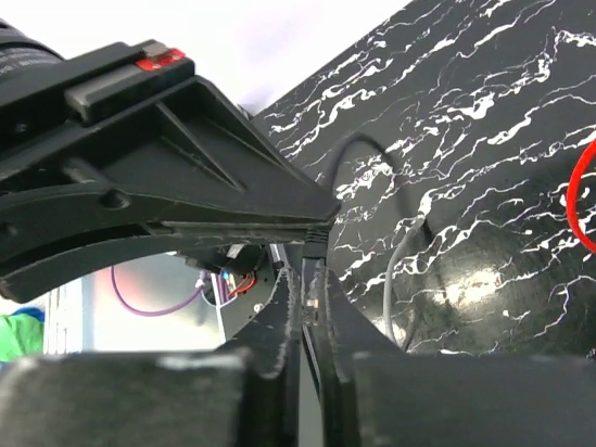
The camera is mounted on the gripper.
Q: Tell me whether the spot at pixel (294, 303) is closer to the camera than the spot at pixel (239, 258).
A: Yep.
Q: The spot at pixel (466, 333) and the spot at pixel (353, 77): which of them is farther from the lens?
A: The spot at pixel (353, 77).
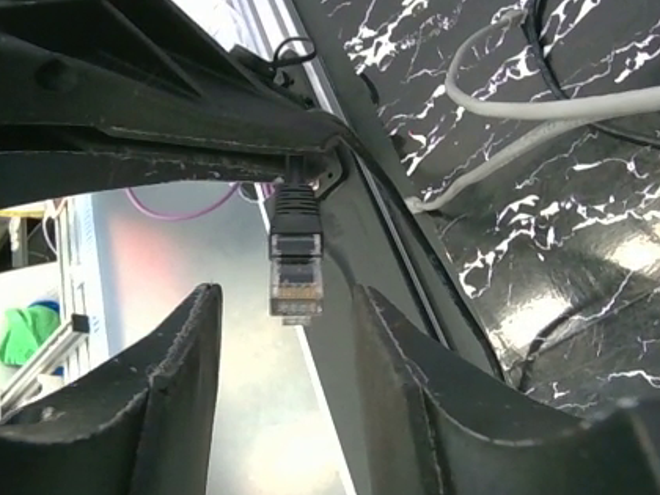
Q: Tell me whether the spot at pixel (296, 36) is closer to the camera than the spot at pixel (310, 478).
A: Nope.
Q: The spot at pixel (234, 300) and the spot at pixel (57, 189): which of them is farther from the lens?
A: The spot at pixel (234, 300).
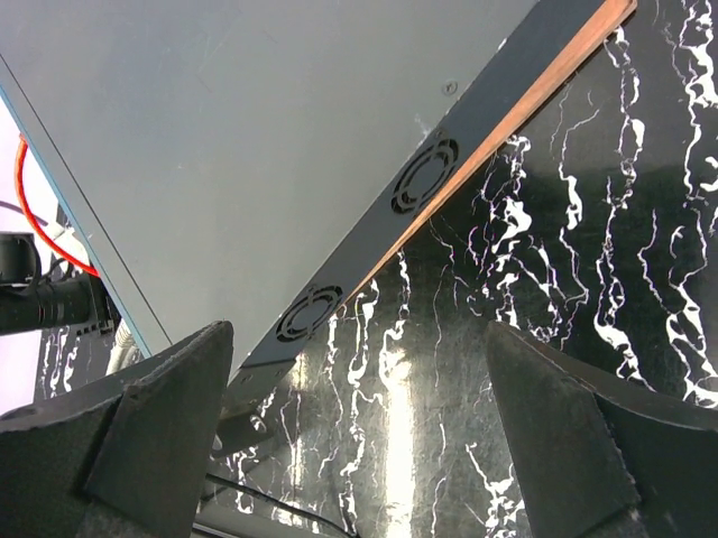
Q: Tell me whether the spot at pixel (681, 212) is closer to the camera than the spot at pixel (333, 188).
A: Nope.
Q: The spot at pixel (14, 342) and the spot at pixel (187, 433): which of them is farther from the lens?
A: The spot at pixel (14, 342).
